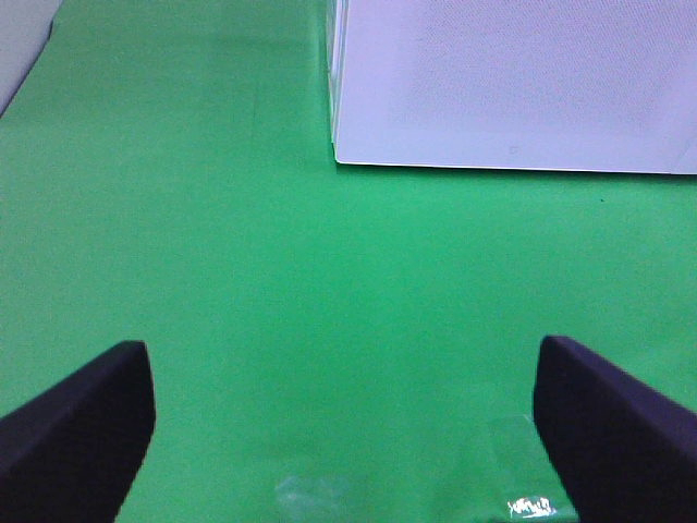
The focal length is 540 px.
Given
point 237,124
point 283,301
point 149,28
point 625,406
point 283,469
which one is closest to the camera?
point 625,406

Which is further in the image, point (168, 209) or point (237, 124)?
point (237, 124)

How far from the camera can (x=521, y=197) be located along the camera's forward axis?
54.9cm

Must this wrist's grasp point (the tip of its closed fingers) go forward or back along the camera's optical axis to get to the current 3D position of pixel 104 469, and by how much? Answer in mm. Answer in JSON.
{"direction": "back", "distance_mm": 23}

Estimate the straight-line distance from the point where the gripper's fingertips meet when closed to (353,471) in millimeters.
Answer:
272

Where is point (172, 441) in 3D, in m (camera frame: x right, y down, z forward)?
(-0.117, 0.138, 0.365)

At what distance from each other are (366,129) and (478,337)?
21.4cm

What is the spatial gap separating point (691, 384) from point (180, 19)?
0.704 meters

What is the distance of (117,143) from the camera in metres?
0.554

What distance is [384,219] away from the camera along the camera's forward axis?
20.26 inches

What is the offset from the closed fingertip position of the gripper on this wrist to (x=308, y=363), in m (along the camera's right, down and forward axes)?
(-0.029, 0.064, 0.290)

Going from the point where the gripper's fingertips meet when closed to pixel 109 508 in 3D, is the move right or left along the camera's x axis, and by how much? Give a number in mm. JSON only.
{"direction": "left", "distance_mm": 44}

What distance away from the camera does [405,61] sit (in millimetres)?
456

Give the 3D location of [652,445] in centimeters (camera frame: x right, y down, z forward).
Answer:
(4.6, 3.1, 8.1)

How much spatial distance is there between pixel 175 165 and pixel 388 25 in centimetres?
25.2

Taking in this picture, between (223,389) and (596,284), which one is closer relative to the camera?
(223,389)

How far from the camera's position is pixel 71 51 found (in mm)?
653

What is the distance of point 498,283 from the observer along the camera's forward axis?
0.475 m

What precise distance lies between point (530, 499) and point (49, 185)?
482mm

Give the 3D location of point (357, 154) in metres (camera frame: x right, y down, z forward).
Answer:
(0.011, -0.082, 0.529)

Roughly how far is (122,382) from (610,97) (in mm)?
509

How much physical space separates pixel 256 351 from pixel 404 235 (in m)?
0.177

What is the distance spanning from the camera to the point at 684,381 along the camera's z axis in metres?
0.427

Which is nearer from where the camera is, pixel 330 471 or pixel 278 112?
pixel 330 471

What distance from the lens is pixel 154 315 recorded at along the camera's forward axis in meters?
0.427

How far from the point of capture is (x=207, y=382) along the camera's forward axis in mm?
394

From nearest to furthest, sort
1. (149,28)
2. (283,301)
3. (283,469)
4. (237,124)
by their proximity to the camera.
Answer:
(283,469)
(283,301)
(237,124)
(149,28)
